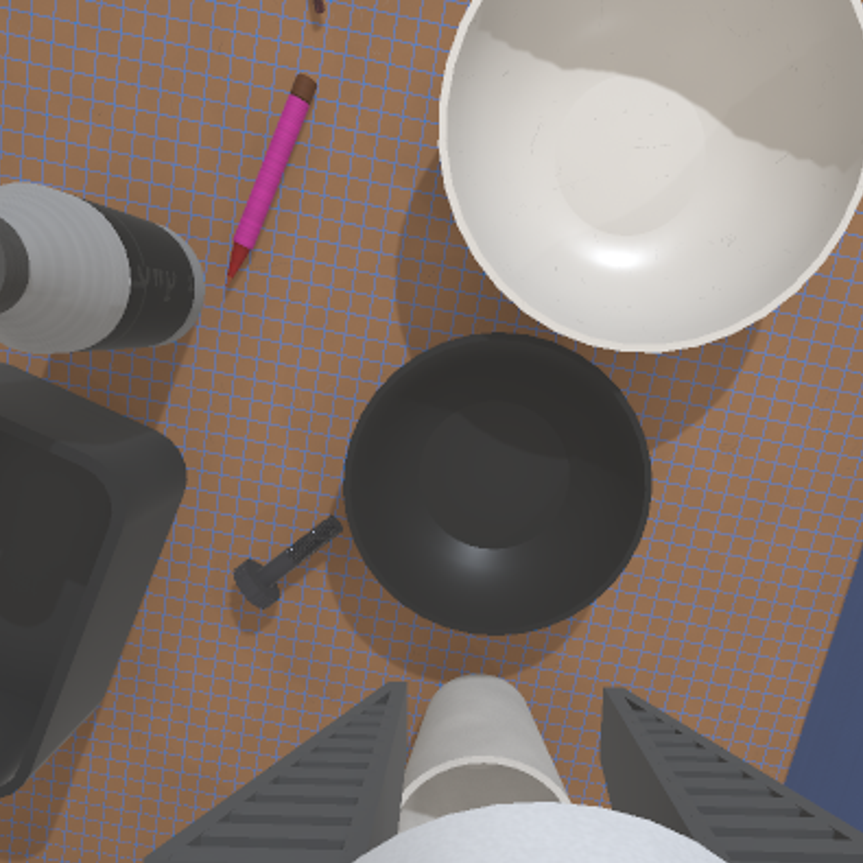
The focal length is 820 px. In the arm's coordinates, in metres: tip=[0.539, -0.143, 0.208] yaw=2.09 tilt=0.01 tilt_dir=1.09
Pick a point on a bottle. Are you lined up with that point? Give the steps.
Bottle: at (53, 272)
Where the gripper would land: (480, 509)
Gap right in the picture ≈ -0.136 m
Gap up in the picture ≈ 0.097 m
Picture right, in the arm's axes = (cos(yaw), sin(yaw)) = (cos(2.09), sin(2.09)) = (-0.496, 0.868)
Picture up, in the arm's axes = (-sin(yaw), cos(yaw)) = (-0.868, -0.496)
Move = gap right × picture right + gap up × picture up = -0.136 × (-0.496, 0.868) + 0.097 × (-0.868, -0.496) = (-0.017, -0.166) m
Target = tip + move = (0.539, -0.143) + (-0.017, -0.166) = (0.522, -0.309) m
Length of the move = √((-0.017)² + (-0.166)²) = 0.167 m
Lined up (within 0.02 m)? 0.167 ≥ 0.02, so no
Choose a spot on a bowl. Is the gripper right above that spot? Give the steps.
Bowl: at (497, 483)
Where the gripper would land: (480, 509)
Gap right in the picture ≈ 0.007 m
Gap up in the picture ≈ 0.012 m
Picture right, in the arm's axes = (cos(yaw), sin(yaw)) = (cos(2.09), sin(2.09)) = (-0.496, 0.868)
Picture up, in the arm's axes = (-sin(yaw), cos(yaw)) = (-0.868, -0.496)
Move = gap right × picture right + gap up × picture up = 0.007 × (-0.496, 0.868) + 0.012 × (-0.868, -0.496) = (-0.014, 0.000) m
Target = tip + move = (0.539, -0.143) + (-0.014, 0.000) = (0.525, -0.143) m
Length of the move = √((-0.014)² + 0.000²) = 0.014 m
Lined up (within 0.02 m)? 0.014 < 0.02, so yes
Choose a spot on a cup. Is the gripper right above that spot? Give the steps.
Cup: at (470, 735)
Where the gripper would land: (480, 509)
Gap right in the picture ≈ -0.003 m
Gap up in the picture ≈ -0.076 m
Picture right, in the arm's axes = (cos(yaw), sin(yaw)) = (cos(2.09), sin(2.09)) = (-0.496, 0.868)
Picture up, in the arm's axes = (-sin(yaw), cos(yaw)) = (-0.868, -0.496)
Move = gap right × picture right + gap up × picture up = -0.003 × (-0.496, 0.868) + (-0.076) × (-0.868, -0.496) = (0.067, 0.035) m
Target = tip + move = (0.539, -0.143) + (0.067, 0.035) = (0.606, -0.108) m
Length of the move = √(0.067² + 0.035²) = 0.076 m
Lined up (within 0.02 m)? 0.076 ≥ 0.02, so no
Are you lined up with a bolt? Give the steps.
Bolt: at (282, 564)
Where the gripper would land: (480, 509)
Gap right in the picture ≈ -0.091 m
Gap up in the picture ≈ -0.025 m
Picture right, in the arm's axes = (cos(yaw), sin(yaw)) = (cos(2.09), sin(2.09)) = (-0.496, 0.868)
Picture up, in the arm's axes = (-sin(yaw), cos(yaw)) = (-0.868, -0.496)
Move = gap right × picture right + gap up × picture up = -0.091 × (-0.496, 0.868) + (-0.025) × (-0.868, -0.496) = (0.067, -0.067) m
Target = tip + move = (0.539, -0.143) + (0.067, -0.067) = (0.606, -0.210) m
Length of the move = √(0.067² + (-0.067)²) = 0.095 m
Lined up (within 0.02 m)? 0.095 ≥ 0.02, so no
